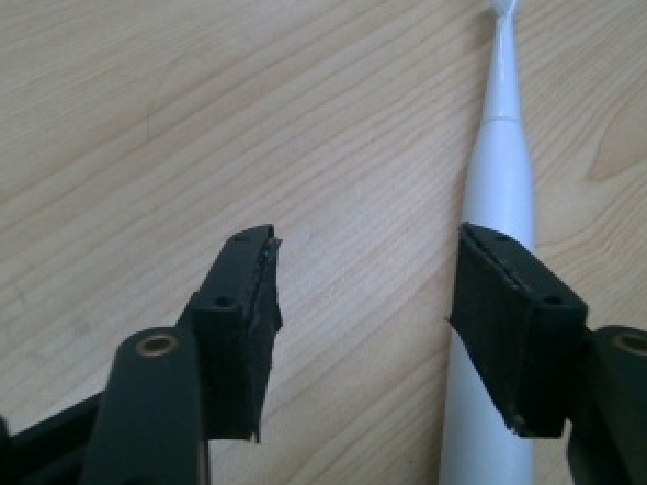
At what distance from the camera does the toothbrush near (498, 194) appear, in cm? A rough figure will do. Return JSON.
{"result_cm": 17}
Camera-wise, the spot at (617, 73) or the spot at (294, 332), which is closer? Return JSON.
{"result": "spot at (294, 332)"}
